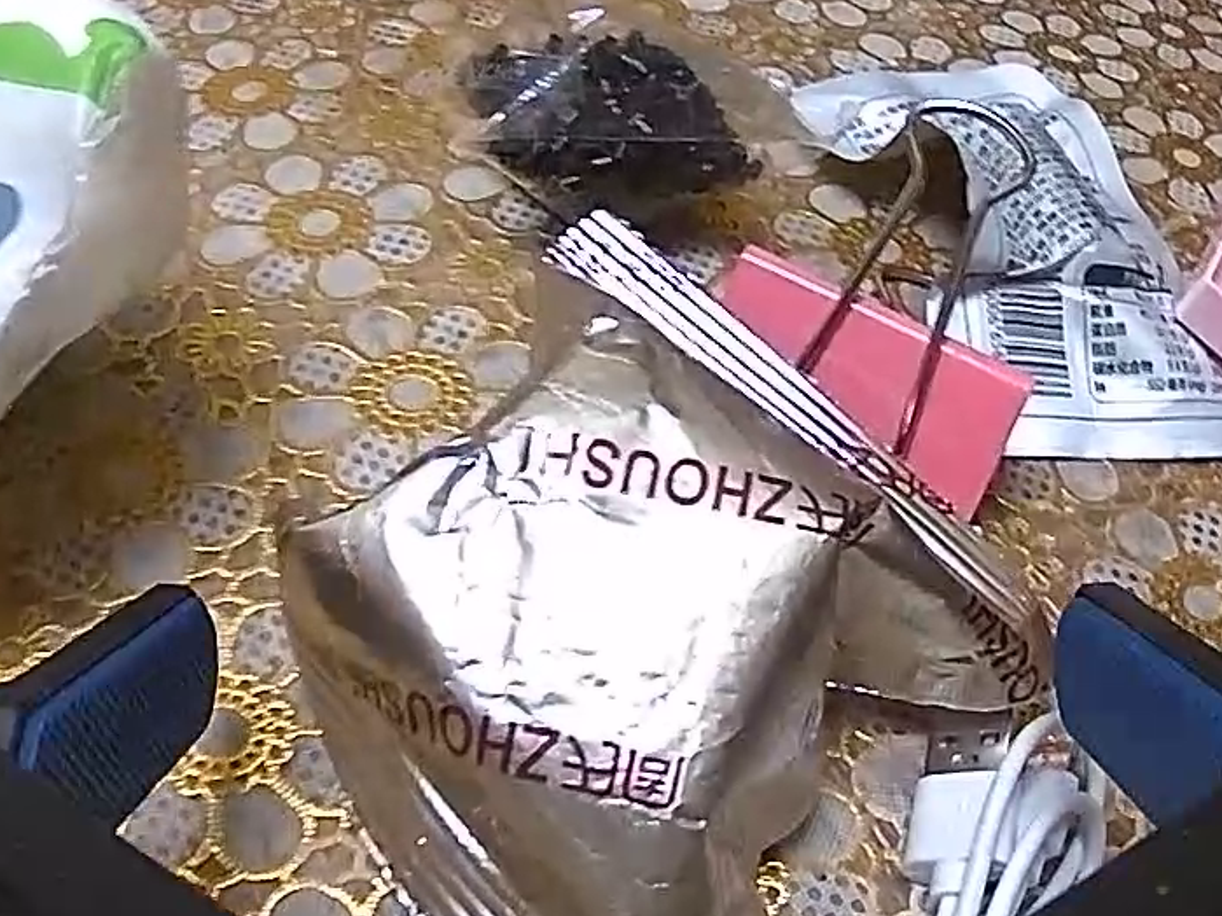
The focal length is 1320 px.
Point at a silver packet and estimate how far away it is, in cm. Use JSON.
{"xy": [560, 645], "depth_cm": 14.1}
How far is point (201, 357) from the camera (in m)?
0.209
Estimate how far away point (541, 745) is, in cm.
13.6
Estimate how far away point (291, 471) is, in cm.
19.6
